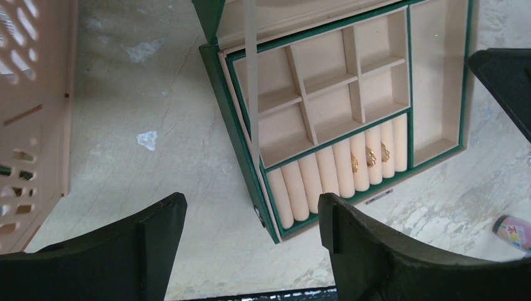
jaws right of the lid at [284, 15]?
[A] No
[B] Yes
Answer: A
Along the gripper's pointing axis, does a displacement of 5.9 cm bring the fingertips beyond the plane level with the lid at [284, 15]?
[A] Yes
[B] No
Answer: B
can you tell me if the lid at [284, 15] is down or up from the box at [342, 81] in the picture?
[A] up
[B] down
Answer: A
